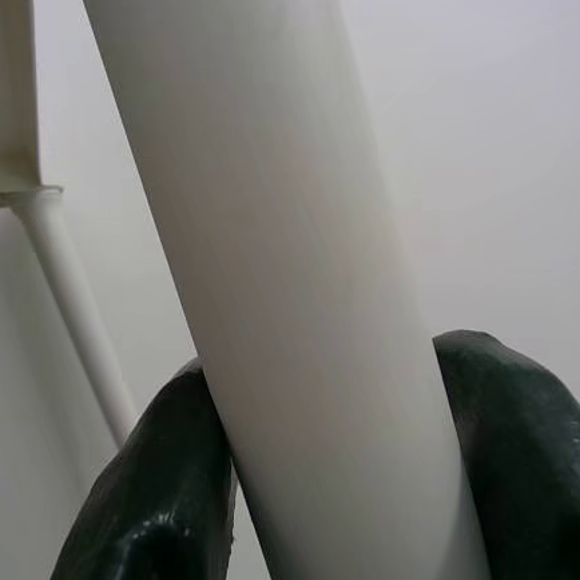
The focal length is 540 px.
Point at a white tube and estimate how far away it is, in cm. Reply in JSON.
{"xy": [237, 95], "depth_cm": 5.9}
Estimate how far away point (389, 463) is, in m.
0.064
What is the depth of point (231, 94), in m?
0.059
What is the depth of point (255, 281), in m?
0.063
